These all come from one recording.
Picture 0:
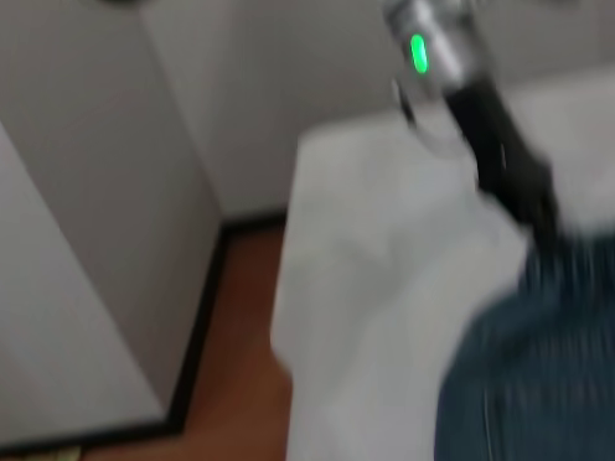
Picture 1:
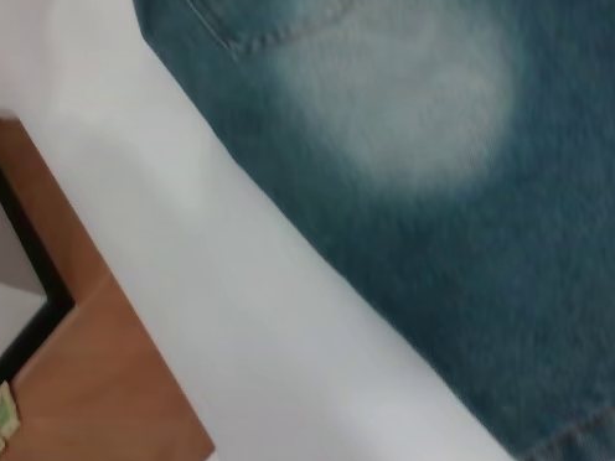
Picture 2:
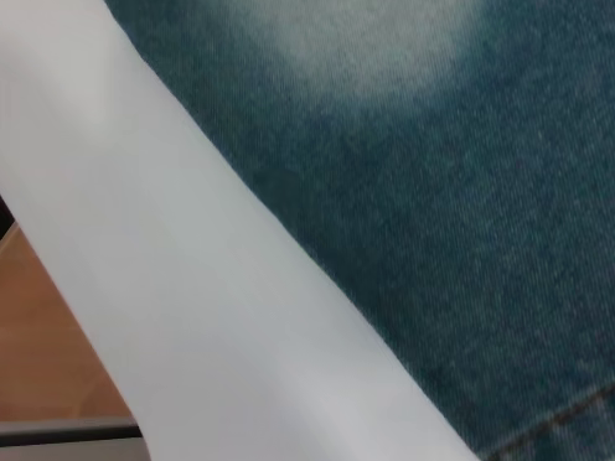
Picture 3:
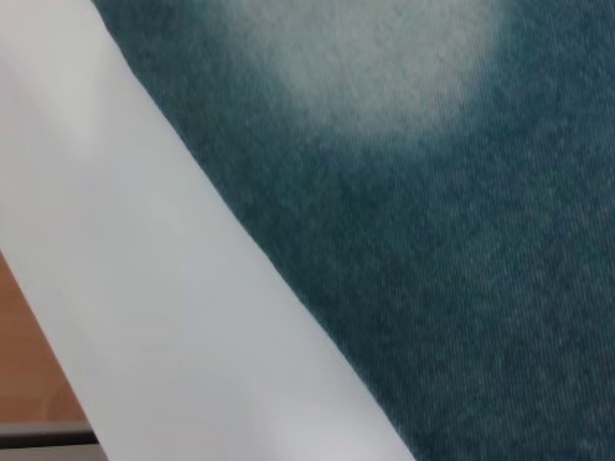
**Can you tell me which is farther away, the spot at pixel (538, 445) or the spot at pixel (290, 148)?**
the spot at pixel (290, 148)

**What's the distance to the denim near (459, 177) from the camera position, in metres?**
0.23 metres

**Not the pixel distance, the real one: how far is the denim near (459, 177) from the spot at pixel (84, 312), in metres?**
0.15 metres

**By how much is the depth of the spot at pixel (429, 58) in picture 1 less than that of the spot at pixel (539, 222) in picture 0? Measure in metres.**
0.18 metres

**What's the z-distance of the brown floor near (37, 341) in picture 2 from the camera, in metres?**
1.39 metres

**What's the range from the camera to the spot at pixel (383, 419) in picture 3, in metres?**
0.22 metres

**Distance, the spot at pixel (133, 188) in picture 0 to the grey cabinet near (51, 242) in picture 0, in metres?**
0.30 metres

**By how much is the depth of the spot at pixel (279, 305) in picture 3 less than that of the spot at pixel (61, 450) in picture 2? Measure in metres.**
0.36 metres

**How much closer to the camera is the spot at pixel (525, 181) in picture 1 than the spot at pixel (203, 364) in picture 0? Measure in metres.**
1.41 metres

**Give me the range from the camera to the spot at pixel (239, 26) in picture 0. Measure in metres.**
1.70 metres

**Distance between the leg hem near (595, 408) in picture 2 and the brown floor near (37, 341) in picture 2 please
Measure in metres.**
1.33 metres

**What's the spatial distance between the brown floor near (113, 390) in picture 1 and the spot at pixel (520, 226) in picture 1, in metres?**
1.24 metres

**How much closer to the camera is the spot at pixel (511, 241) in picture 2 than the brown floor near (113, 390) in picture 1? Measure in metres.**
1.18 metres

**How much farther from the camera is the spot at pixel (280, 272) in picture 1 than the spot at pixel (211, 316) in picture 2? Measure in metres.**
0.07 metres

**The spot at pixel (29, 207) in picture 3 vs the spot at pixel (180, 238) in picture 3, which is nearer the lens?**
the spot at pixel (180, 238) in picture 3

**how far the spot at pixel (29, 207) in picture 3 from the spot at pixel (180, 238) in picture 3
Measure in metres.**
0.08 metres

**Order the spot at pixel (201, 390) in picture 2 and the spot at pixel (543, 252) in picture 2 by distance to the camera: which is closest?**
the spot at pixel (543, 252) in picture 2

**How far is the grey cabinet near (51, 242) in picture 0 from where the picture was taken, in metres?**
1.31 metres

